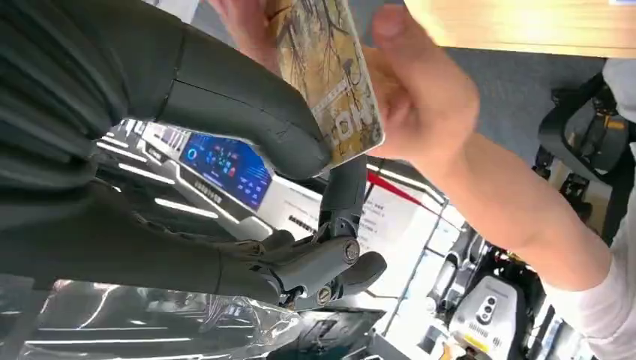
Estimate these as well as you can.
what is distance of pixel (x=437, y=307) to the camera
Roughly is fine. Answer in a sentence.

Along the camera's viewing axis, pixel (x=437, y=307) is 5 ft out.

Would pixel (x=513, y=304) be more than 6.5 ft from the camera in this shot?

nope

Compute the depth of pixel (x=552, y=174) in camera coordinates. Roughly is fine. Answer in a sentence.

By my estimate, pixel (x=552, y=174) is 6 ft from the camera.

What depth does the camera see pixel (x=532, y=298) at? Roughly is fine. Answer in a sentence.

Seen from the camera, pixel (x=532, y=298) lies at a depth of 5 ft.

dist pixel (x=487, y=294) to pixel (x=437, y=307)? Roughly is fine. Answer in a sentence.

The direct distance between pixel (x=487, y=294) and pixel (x=437, y=307) works out to 1 ft.

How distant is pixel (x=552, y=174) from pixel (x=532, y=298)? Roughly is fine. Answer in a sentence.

The distance from pixel (x=532, y=298) to pixel (x=552, y=174) is 2 ft.

